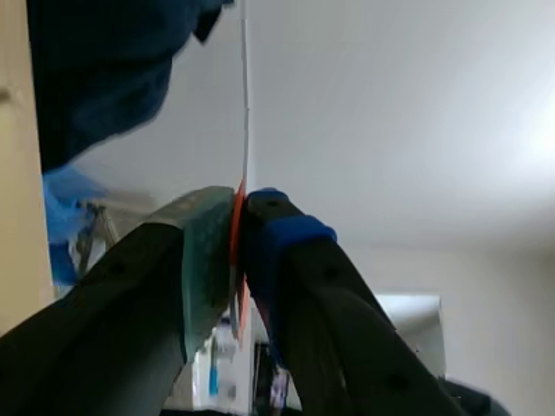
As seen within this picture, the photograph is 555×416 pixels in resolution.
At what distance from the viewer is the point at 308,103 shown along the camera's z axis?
1.530 m

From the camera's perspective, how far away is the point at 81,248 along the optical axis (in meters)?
2.118

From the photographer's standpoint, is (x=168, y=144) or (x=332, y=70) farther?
(x=168, y=144)

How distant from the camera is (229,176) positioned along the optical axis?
1958 mm

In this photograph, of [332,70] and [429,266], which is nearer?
[332,70]

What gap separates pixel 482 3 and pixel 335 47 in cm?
34.9

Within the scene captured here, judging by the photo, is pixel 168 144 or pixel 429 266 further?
pixel 429 266

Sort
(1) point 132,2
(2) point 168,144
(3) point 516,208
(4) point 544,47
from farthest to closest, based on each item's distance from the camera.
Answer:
1. (3) point 516,208
2. (2) point 168,144
3. (4) point 544,47
4. (1) point 132,2

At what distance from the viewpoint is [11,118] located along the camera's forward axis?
0.203 meters

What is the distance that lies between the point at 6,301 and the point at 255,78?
1.283 meters

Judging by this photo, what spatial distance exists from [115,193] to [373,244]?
46.53 inches

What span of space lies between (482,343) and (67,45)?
240.8 cm

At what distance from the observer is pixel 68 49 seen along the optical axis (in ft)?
1.664

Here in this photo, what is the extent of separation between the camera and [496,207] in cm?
211.5

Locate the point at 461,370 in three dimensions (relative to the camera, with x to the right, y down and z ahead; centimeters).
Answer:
(83.1, 73.8, 244.6)

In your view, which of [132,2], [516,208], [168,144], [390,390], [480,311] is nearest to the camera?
[390,390]

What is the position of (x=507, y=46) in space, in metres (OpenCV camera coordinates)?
(0.556, -0.392, 1.285)

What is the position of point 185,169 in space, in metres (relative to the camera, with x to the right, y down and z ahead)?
(-0.324, -0.135, 1.919)

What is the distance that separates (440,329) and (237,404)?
0.984m

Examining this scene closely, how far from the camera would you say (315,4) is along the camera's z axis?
1.192 meters

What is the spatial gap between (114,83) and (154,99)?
9.5 centimetres

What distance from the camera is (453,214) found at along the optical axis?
2.188 metres

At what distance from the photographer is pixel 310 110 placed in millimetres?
1566
